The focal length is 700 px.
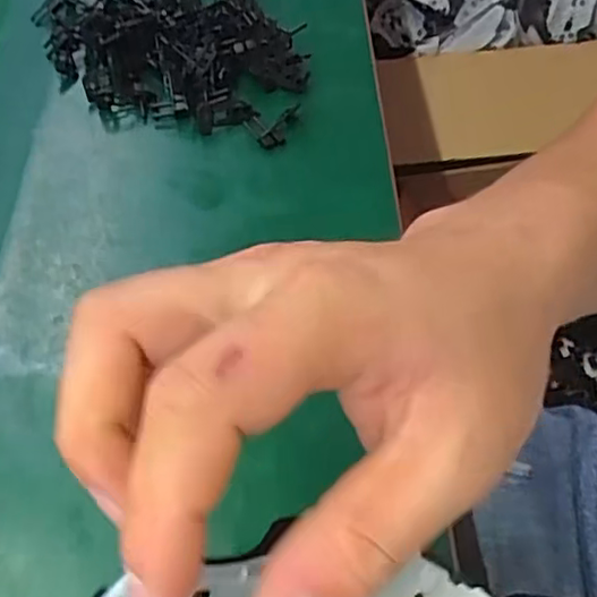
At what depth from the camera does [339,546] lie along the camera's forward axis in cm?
16.6

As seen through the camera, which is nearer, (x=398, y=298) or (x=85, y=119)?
(x=398, y=298)

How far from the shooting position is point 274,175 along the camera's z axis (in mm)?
476

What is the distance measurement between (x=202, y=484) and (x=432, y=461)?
61 mm

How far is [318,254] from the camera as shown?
18.5 centimetres

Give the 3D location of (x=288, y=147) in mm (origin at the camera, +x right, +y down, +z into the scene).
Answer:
(-8, -105, 489)

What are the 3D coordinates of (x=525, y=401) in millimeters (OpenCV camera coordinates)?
(61, 28, 197)

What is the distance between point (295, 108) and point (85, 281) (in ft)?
0.649

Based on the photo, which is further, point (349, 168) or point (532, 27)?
point (532, 27)

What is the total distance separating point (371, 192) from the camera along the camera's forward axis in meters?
0.492

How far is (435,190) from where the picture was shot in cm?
91.7

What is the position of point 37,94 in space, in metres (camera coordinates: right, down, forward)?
(-0.190, -0.148, 0.495)

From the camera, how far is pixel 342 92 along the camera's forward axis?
52.2 cm

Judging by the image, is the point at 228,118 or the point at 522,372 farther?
the point at 228,118

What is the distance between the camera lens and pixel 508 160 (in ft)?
3.159

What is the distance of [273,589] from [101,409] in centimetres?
5.7

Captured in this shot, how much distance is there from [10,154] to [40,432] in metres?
0.201

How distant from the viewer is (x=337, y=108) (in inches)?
20.27

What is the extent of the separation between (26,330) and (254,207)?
16.2 cm

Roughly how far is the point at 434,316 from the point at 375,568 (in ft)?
0.204

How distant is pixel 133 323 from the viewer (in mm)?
168

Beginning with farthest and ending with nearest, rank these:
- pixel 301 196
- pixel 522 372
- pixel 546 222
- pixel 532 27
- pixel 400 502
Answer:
1. pixel 532 27
2. pixel 301 196
3. pixel 546 222
4. pixel 522 372
5. pixel 400 502

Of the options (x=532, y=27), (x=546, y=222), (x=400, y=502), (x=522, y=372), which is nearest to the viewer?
(x=400, y=502)
